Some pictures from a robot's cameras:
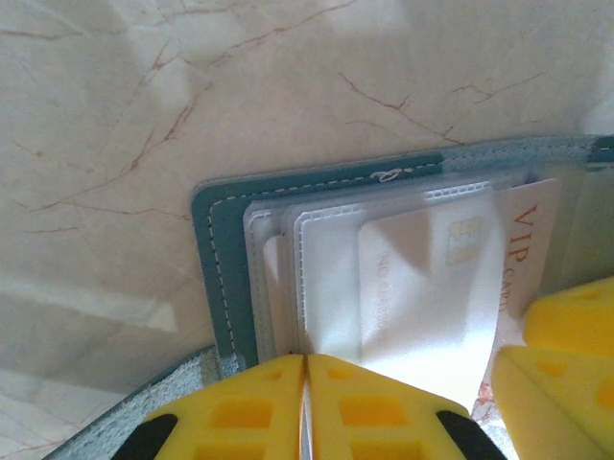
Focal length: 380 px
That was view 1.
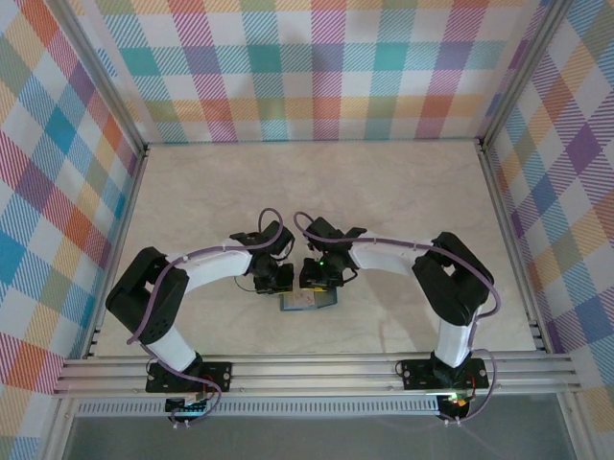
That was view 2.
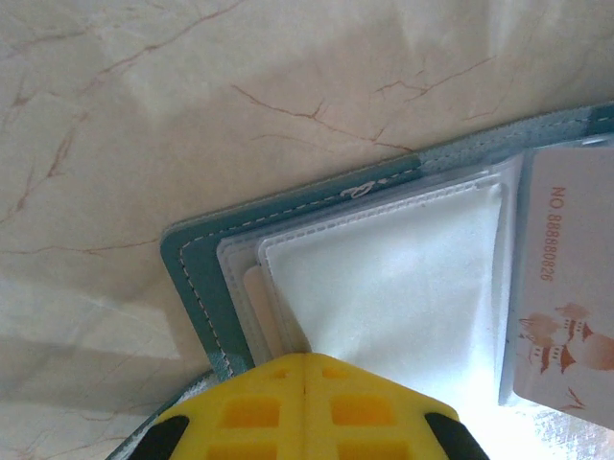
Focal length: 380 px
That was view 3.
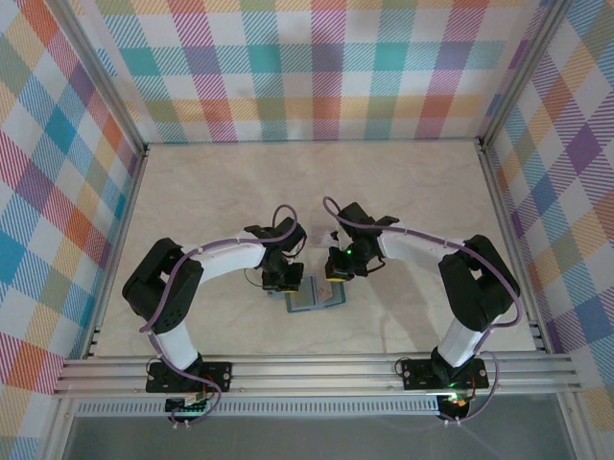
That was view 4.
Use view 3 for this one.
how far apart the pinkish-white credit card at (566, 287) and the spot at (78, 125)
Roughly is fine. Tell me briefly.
approx 11 cm
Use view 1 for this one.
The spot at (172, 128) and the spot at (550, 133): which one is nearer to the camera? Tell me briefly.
Closer: the spot at (172, 128)
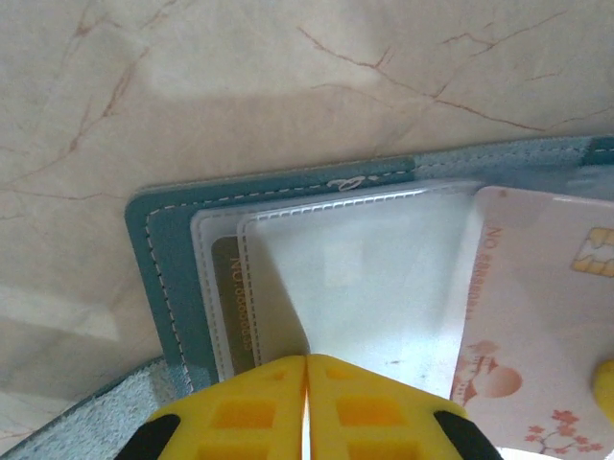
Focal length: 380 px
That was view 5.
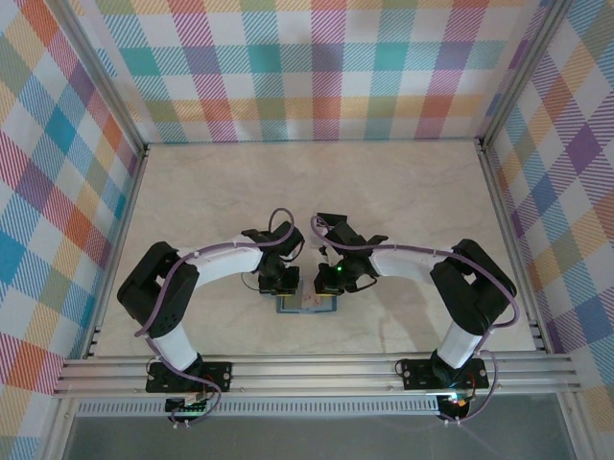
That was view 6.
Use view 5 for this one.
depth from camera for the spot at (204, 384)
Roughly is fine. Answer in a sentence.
I'd say 9 cm.
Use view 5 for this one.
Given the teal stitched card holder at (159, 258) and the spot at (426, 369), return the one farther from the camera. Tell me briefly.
Looks like the spot at (426, 369).
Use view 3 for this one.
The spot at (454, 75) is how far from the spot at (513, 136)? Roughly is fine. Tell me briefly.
Best guess: 2 cm.
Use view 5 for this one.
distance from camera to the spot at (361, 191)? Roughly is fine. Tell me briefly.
Looks like 8 cm.
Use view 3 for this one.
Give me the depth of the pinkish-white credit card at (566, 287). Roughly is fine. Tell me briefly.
Maybe 9 cm.
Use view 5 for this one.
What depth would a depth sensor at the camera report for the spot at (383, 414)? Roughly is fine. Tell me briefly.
7 cm or so.
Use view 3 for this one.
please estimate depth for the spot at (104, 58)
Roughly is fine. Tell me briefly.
Somewhere near 6 cm.
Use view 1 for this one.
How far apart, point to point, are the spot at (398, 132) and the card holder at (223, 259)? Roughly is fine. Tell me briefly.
5 cm or so.
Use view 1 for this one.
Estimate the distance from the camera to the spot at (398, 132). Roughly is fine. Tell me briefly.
Approximately 9 cm.
